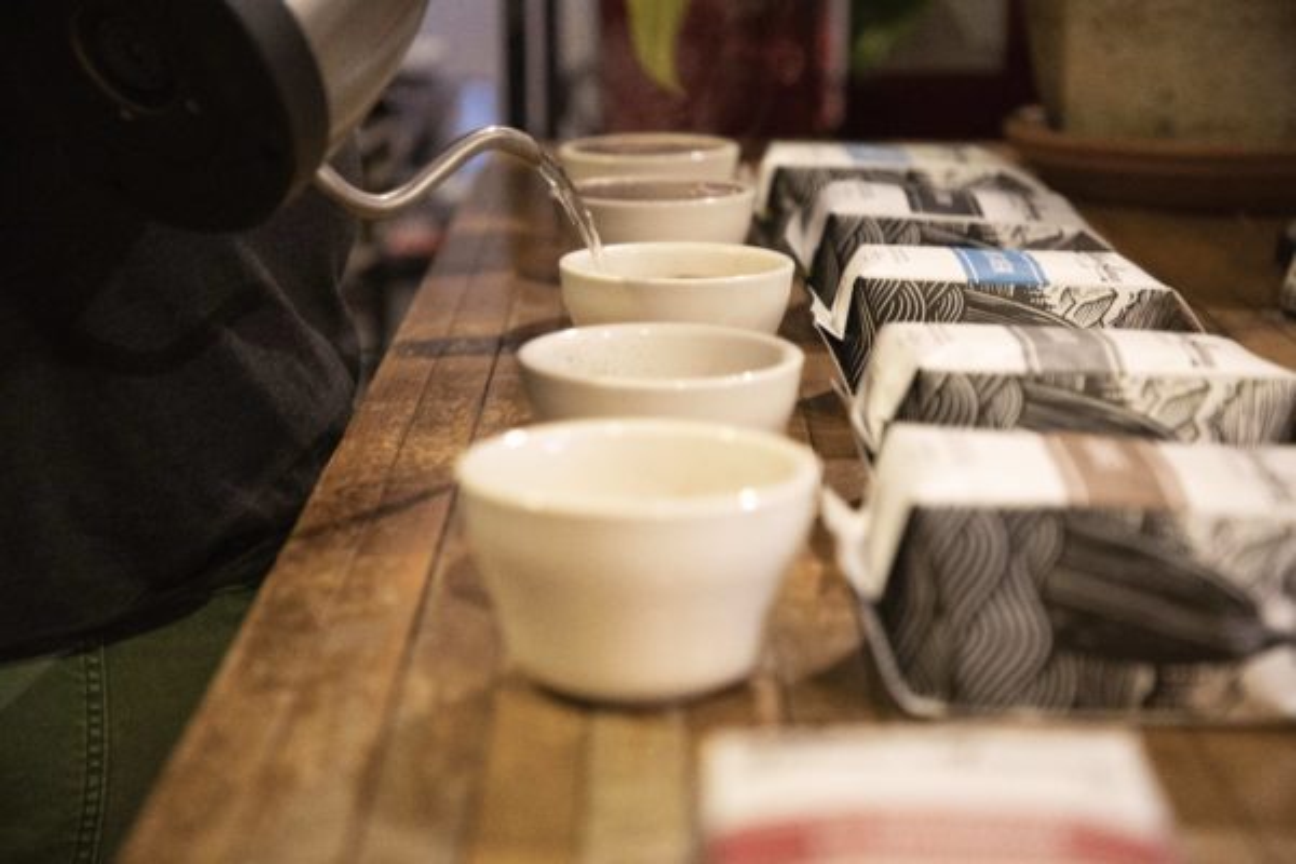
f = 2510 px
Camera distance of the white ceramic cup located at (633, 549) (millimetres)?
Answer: 727 mm, roughly.
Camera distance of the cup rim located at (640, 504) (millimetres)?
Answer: 729 mm, roughly.
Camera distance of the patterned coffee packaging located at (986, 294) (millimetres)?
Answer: 974 mm, roughly.
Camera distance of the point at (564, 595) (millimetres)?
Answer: 737 mm, roughly.
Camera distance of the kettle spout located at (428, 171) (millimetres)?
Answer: 983 mm, roughly.
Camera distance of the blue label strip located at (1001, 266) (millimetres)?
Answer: 995 mm, roughly.
